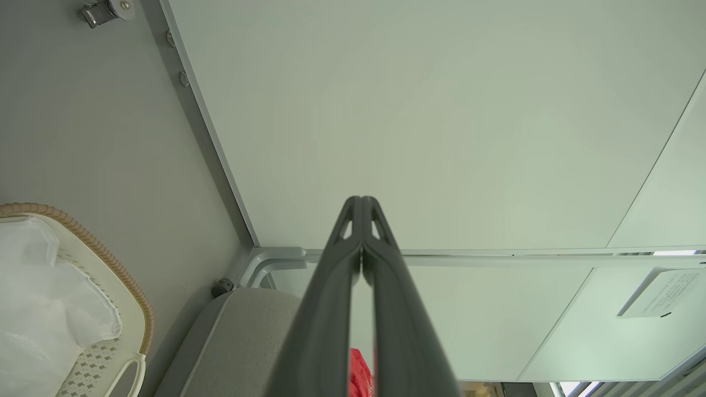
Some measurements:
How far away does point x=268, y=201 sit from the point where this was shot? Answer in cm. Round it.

~83 centimetres.

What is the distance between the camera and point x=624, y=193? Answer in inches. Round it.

~27 inches.

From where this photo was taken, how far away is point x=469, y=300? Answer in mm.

~951 millimetres.

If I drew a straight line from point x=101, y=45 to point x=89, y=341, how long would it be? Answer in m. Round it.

~0.56 metres.

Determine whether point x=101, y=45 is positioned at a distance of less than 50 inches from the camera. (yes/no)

Yes.

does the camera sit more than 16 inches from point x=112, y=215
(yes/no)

Yes.

